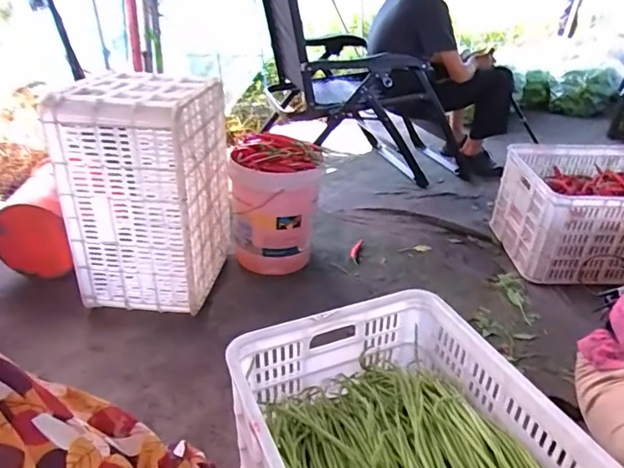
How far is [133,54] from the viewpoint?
242.1 centimetres

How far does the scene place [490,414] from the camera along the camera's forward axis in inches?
31.94

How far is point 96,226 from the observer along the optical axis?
1.164m

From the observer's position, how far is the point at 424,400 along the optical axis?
80.6cm

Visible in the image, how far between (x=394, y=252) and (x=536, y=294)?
1.561 ft

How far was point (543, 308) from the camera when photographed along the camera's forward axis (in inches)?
58.49

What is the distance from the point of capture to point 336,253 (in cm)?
163.7

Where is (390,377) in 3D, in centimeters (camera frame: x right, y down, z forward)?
(14.5, 26.5, 87.3)

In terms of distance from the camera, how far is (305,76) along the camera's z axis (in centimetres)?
222.2

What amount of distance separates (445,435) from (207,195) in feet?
2.812

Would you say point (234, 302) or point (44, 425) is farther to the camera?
point (234, 302)

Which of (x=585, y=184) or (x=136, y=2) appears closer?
(x=585, y=184)

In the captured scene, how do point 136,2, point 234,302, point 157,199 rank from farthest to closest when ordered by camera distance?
point 136,2 > point 234,302 > point 157,199

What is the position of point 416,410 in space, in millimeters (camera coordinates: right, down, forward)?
(176, 296, 796)

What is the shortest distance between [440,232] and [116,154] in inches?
46.36

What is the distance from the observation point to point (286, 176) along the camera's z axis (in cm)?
136.3

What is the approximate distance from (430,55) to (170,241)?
1548 millimetres

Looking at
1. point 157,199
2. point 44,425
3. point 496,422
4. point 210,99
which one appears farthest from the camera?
point 210,99

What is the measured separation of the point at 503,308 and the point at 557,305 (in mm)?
188

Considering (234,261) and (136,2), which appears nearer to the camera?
(234,261)

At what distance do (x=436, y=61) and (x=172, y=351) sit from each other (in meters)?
1.668

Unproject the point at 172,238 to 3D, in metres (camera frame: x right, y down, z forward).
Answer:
(-0.349, 0.012, 1.185)

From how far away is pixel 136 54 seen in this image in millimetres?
2425
